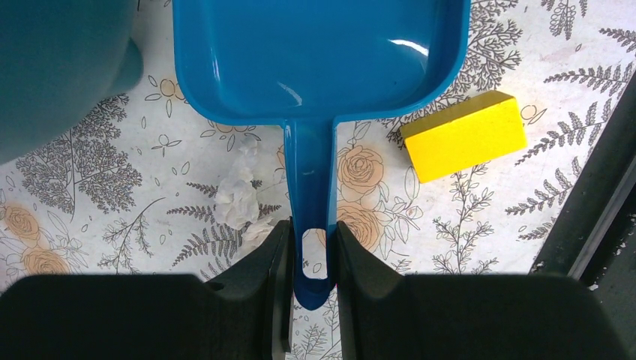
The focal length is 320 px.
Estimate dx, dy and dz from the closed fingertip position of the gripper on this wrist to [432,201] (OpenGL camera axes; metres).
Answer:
(0.068, 0.008, -0.038)

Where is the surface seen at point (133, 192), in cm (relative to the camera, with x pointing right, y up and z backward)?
(-12.3, -0.6, -21.1)

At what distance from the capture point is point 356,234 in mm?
202

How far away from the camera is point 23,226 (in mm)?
236

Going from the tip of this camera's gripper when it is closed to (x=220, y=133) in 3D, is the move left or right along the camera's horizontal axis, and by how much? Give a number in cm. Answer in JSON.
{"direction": "left", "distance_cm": 5.5}

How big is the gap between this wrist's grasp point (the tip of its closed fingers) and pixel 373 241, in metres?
0.067

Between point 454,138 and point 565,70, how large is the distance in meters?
0.066

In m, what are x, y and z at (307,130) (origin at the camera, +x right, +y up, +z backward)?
(-0.005, 0.020, -0.125)

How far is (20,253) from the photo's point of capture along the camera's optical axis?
0.246 m

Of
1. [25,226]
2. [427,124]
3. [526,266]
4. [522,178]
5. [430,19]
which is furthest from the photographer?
[25,226]

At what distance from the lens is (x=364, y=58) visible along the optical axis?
0.440ft

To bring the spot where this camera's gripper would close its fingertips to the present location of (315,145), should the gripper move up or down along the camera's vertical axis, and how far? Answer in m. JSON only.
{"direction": "up", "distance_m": 0.034}

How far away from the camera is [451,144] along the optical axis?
0.148 meters

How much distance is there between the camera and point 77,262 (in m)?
0.242

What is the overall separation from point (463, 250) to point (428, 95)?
11.8 centimetres

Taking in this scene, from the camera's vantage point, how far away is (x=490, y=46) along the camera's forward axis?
0.154 metres

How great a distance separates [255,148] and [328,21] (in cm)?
7.9

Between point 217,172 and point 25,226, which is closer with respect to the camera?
point 217,172

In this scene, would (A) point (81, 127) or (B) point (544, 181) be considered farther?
(A) point (81, 127)

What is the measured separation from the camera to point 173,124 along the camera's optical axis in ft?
0.622

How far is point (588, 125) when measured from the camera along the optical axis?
0.161 metres

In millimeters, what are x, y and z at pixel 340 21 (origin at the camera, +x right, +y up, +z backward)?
(9, 67, -133)

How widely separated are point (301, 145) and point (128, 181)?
14.3 centimetres

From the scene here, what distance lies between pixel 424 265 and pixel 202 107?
160 millimetres

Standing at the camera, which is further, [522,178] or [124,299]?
[522,178]

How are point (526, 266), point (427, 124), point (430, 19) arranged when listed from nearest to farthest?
point (430, 19) → point (427, 124) → point (526, 266)

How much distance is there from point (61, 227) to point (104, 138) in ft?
0.284
